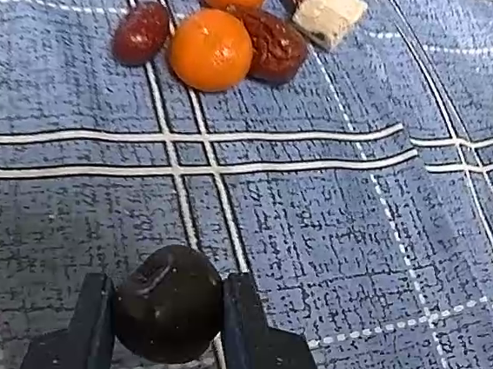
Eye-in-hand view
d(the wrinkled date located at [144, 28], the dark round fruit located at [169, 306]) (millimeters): 133
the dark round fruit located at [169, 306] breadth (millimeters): 25
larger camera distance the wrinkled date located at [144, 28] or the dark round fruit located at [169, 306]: wrinkled date
